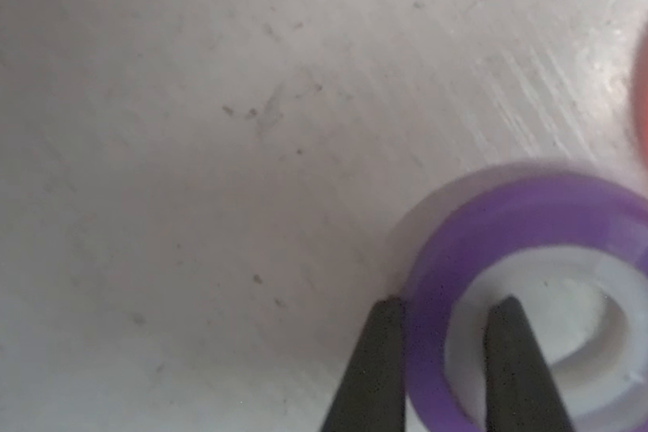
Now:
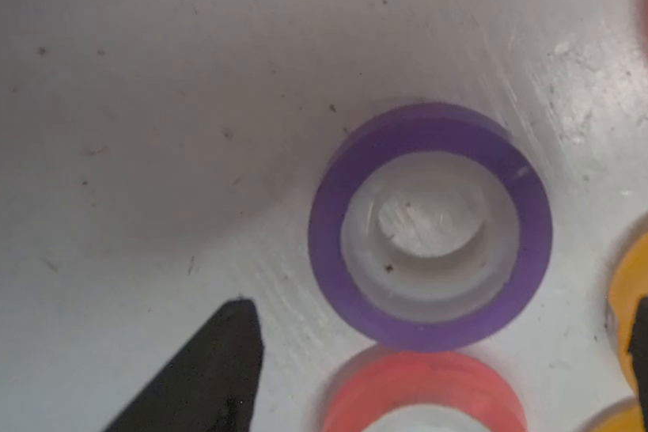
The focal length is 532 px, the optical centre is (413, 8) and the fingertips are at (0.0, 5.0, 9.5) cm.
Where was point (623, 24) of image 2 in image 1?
[612, 144]
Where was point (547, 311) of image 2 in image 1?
out of view
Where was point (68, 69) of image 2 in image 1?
out of view
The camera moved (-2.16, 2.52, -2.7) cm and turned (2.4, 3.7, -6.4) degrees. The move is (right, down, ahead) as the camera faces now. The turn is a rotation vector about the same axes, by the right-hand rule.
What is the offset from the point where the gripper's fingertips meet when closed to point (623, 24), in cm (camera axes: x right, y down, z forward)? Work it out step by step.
Match in image 1: (612, 144)
Lens distortion: small
Without the rotation = (612, 144) rotated by (-2.4, -3.7, 6.4) degrees = (559, 184)
Disparity in y = 184 - 24 = 160 px
Pixels from centre = 184 - 8 = 176 px
Depth = (focal length * move down - pixels from centre * move ahead) / disparity = (532 * 2.52 - 176 * (-2.7)) / 160 = (1340.64 - (-475.2)) / 160 = 1815.84 / 160 = 11.3 cm
Right of the camera = (x - centre x) * depth / focal length = (623 - 413) * 11.3 / 532 = 4.5 cm
Down from the camera = (y - centre y) * depth / focal length = (24 - 8) * 11.3 / 532 = 0.3 cm
Offset = (right, down, depth) - fingertips = (4.5, 0.3, 11.3) - (0.0, 5.0, 9.5) = (4.5, -4.7, 1.8) cm
Between the fingers? no
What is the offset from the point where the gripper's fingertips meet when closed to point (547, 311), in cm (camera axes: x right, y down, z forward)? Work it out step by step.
Match in image 1: out of view, so can't triangulate
Estimated depth ≈ 13.0 cm
Right of the camera ≈ 3.2 cm
Down from the camera ≈ 6.9 cm
Offset = (right, down, depth) - fingertips = (3.2, 6.9, 13.0) - (0.0, 5.0, 9.5) = (3.2, 1.9, 3.5) cm
Between the fingers? no
